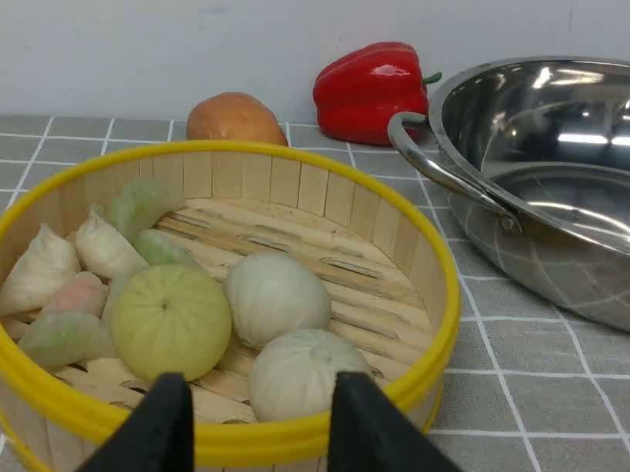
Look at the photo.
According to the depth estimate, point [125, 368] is 31.0 centimetres from the camera.
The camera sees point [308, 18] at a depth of 54.4 centimetres.
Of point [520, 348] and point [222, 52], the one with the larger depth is point [222, 52].
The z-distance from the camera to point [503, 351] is 38.0 centimetres.
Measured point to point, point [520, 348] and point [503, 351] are 1.1 centimetres apart.
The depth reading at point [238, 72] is 56.0 centimetres.
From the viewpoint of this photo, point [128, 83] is 55.1 centimetres away.
